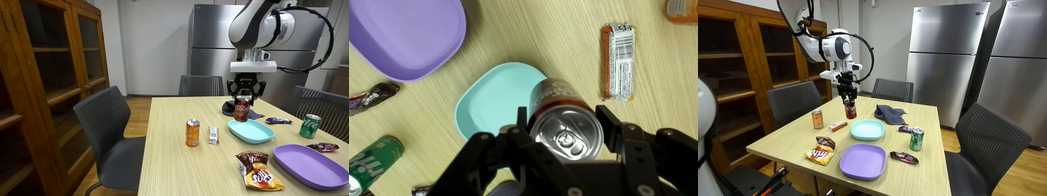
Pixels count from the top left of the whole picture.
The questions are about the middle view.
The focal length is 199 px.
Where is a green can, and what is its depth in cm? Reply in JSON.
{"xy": [376, 160], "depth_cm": 34.6}
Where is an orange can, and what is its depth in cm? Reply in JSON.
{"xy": [684, 12], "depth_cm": 25.1}
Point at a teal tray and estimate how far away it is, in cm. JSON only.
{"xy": [496, 101], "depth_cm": 35.6}
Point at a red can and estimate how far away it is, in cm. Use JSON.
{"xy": [566, 120], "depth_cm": 14.4}
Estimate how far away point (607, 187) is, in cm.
7.9
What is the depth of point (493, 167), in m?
0.12
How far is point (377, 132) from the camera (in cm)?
40.2
